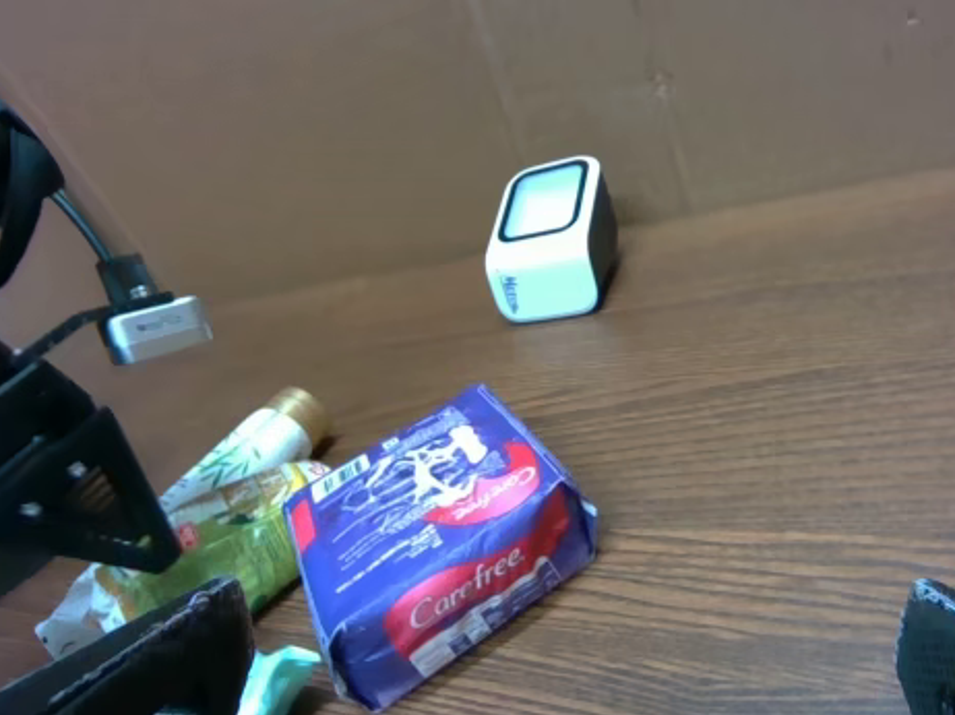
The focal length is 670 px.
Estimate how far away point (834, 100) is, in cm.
54.0
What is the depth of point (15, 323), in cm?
94.6
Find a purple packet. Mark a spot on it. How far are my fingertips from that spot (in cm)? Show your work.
Where the fingertips would meet: at (569, 615), depth ≈ 9.5 cm
Purple packet: at (445, 527), depth ≈ 29.5 cm
Forward = object depth - fingertip depth = 29.5 - 9.5 = 20.0 cm
Right of the fingertips ≈ -5.5 cm
Down from the fingertips ≈ 3.5 cm
Total distance = √(forward² + right² + down²) = √(20.0² + (-5.5)² + 3.5²) = 21.0 cm
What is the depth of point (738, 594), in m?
0.284
